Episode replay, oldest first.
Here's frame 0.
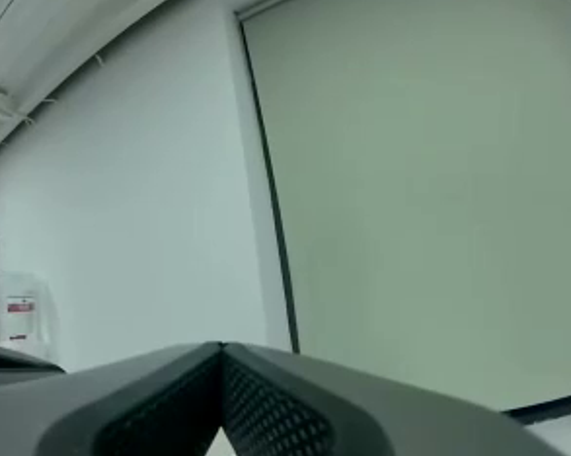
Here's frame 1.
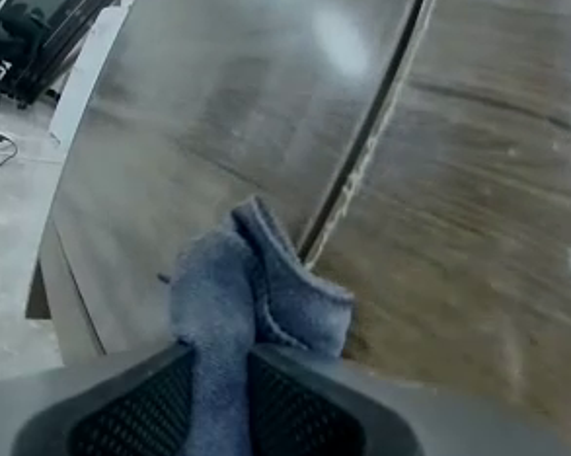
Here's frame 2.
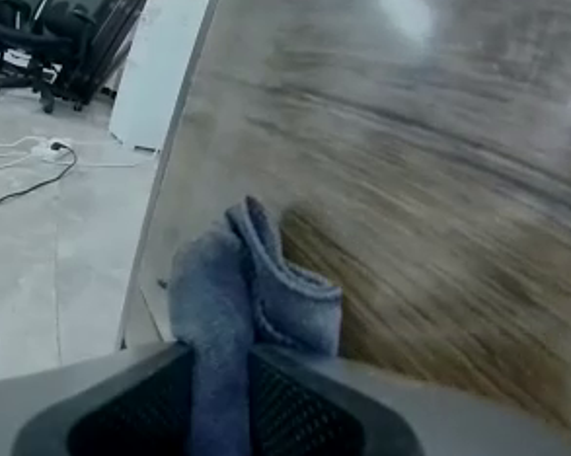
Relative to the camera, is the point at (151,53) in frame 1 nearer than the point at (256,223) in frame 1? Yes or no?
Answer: no
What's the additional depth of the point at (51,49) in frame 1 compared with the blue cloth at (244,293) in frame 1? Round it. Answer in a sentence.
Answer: The point at (51,49) in frame 1 sits 1.4 m further back.
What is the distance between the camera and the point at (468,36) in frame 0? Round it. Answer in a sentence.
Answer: It's about 0.9 m away.
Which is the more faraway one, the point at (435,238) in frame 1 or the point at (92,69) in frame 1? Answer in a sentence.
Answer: The point at (92,69) in frame 1 lies farther out.
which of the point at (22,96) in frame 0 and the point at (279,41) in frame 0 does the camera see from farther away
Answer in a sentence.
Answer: The point at (22,96) in frame 0 is further away.
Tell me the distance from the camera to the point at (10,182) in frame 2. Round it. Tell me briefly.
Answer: Depth: 0.6 m.
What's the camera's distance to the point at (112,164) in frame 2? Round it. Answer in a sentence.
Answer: It's about 1.0 m away.
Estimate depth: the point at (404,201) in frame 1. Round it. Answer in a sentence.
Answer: I'd say 0.1 m.
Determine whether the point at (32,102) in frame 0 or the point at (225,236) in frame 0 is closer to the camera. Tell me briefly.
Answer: Looks like the point at (225,236) in frame 0.
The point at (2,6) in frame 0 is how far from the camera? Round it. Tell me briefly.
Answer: Roughly 0.9 m from the viewpoint.
